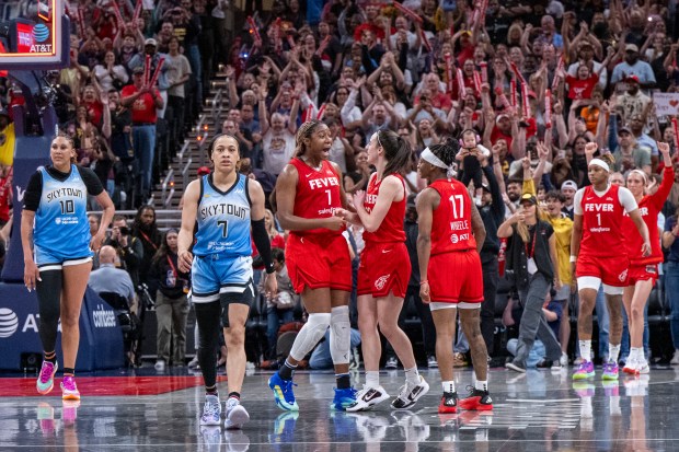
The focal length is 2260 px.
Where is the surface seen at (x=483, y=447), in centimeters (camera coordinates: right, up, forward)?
(85, -131, 1340)

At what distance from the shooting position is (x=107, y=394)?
20871 mm

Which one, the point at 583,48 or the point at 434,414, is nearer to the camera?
the point at 434,414

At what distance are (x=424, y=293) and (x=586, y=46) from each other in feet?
72.2

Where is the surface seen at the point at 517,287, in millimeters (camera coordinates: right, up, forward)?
(2190, -755, 27872)

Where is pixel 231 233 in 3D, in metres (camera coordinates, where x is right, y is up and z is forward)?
(-0.76, -0.05, 16.06)

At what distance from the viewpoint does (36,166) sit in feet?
83.5

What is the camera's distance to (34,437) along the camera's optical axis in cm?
1474

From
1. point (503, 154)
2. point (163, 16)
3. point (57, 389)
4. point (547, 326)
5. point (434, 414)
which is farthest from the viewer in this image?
point (163, 16)

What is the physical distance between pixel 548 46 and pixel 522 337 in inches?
463

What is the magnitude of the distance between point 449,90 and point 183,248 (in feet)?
74.2

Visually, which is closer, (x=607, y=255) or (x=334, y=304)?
(x=334, y=304)

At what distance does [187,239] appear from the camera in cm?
1590

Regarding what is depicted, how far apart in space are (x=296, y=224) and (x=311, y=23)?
89.5 ft

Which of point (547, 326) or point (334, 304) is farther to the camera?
point (547, 326)

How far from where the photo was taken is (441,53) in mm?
39277

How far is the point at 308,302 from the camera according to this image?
1736cm

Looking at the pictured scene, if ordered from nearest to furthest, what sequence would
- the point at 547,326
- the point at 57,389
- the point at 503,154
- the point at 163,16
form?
the point at 57,389 → the point at 547,326 → the point at 503,154 → the point at 163,16

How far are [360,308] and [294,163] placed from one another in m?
1.32

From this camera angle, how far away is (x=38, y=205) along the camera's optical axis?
65.2ft

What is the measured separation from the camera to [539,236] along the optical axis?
2718 cm

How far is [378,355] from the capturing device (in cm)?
1794

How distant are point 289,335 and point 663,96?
1054cm
